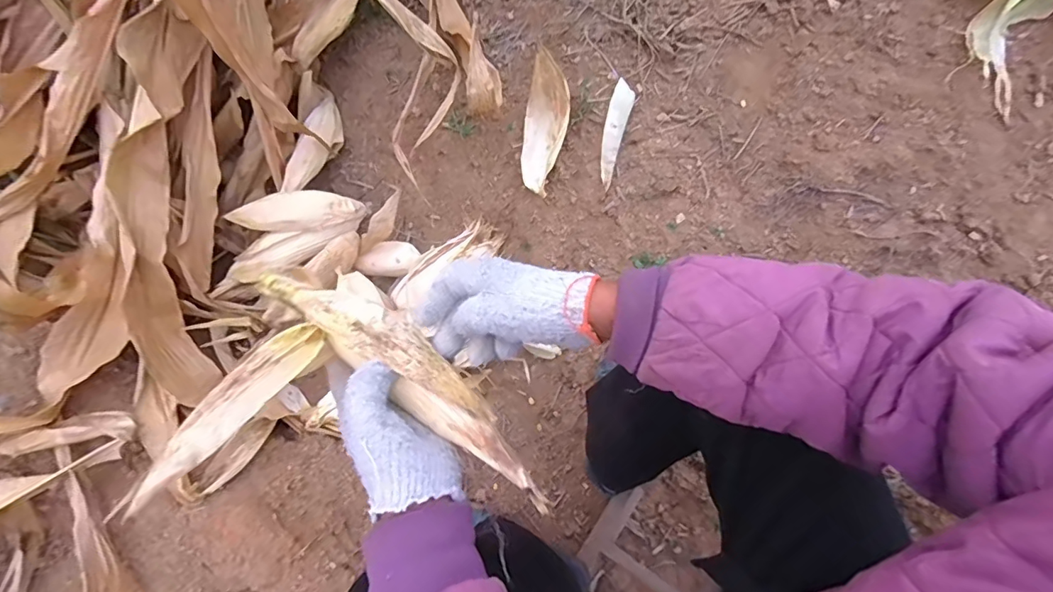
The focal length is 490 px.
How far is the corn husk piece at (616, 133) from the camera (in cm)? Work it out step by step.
Edges: (627, 82), (600, 177)
Physical size: about 14.8 cm
Size in pixels = sqrt((627 - 600)^2 + (177 - 82)^2) = 99 px
Distance = focal length * physical size / size in pixels = 490 * 14.8 / 99 = 73.3 cm
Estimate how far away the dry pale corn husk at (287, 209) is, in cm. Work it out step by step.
Edges: (223, 217), (366, 207)
Physical size: about 23.8 cm
Size in pixels = sqrt((366 - 223)^2 + (217 - 207)^2) = 143 px
Distance = focal length * physical size / size in pixels = 490 * 23.8 / 143 = 81.6 cm
